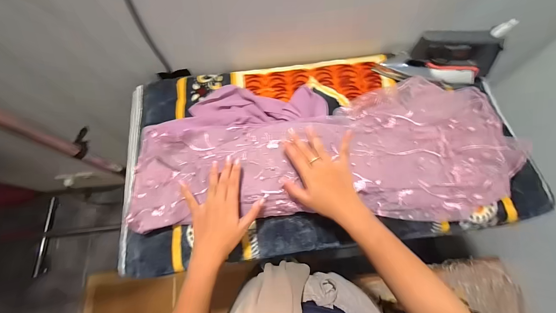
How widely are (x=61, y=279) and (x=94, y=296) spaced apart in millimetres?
368

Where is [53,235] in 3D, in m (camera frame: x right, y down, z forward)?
(-1.291, 0.454, 1.350)

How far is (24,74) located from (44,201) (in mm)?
1206

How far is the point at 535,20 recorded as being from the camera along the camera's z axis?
1.616 ft

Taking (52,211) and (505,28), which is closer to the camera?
(505,28)

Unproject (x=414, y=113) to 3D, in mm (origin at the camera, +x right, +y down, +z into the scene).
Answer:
(267, -85, 460)

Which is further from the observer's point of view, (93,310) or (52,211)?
(52,211)

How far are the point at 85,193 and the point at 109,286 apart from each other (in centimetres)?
56.8

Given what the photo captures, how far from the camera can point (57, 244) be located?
53.33 inches

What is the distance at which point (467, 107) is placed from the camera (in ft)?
1.48

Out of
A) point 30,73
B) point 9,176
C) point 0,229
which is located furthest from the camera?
point 0,229

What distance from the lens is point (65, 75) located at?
55.0cm

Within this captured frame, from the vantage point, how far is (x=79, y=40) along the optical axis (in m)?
0.53

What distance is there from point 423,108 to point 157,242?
0.56 metres

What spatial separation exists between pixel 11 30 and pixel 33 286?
1.54 metres

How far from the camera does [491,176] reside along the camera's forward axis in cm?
40.9

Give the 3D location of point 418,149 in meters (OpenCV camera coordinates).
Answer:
(0.259, -0.013, 0.433)

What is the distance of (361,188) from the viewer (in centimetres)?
40.6

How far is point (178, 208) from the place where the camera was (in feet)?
1.34

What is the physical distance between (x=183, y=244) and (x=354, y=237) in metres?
0.29

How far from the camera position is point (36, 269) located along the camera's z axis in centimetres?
130.1

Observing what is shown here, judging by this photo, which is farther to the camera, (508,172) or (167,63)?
(167,63)

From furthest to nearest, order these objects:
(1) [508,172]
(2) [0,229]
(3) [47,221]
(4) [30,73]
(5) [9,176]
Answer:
(3) [47,221] > (2) [0,229] > (5) [9,176] > (4) [30,73] > (1) [508,172]
